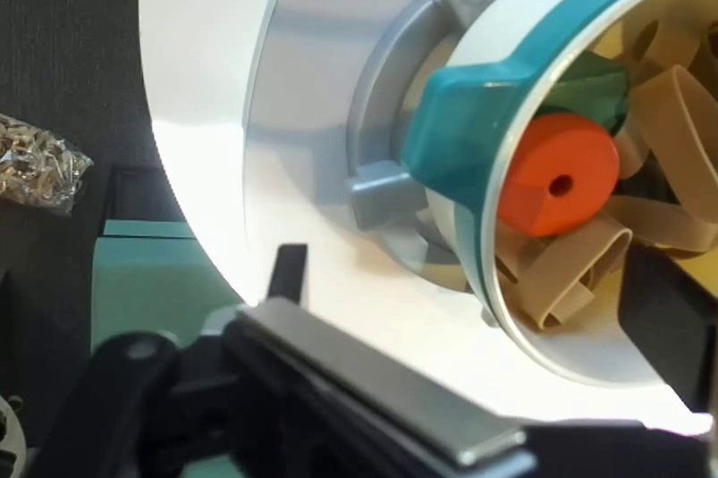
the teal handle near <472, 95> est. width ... 0.8 inches
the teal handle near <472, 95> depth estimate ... 5.8 inches
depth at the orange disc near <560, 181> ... 7.1 inches
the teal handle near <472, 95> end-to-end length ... 1.2 inches
